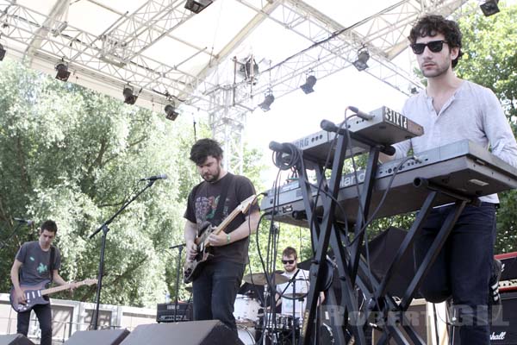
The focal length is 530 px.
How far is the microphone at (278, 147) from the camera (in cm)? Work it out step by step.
Edge pixels: (268, 146), (288, 150)
Actual size across the line of sight ≈ 9.0 cm
Apparent size = √((288 − 268)² + (150 − 146)²) = 20 px
Distance from the camera = focal length × actual size / apparent size = 530 × 9.0 / 20 = 238.5 cm
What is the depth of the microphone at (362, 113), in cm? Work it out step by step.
Edge pixels: (347, 107), (372, 119)
Actual size across the line of sight ≈ 11.1 cm
Apparent size = √((372 − 347)² + (119 − 107)²) = 28 px
Distance from the camera = focal length × actual size / apparent size = 530 × 11.1 / 28 = 210.1 cm
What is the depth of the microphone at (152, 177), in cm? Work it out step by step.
Edge pixels: (139, 180), (167, 175)
Actual size across the line of sight ≈ 31.8 cm
Apparent size = √((167 − 139)² + (180 − 175)²) = 28 px
Distance from the camera = focal length × actual size / apparent size = 530 × 31.8 / 28 = 601.9 cm
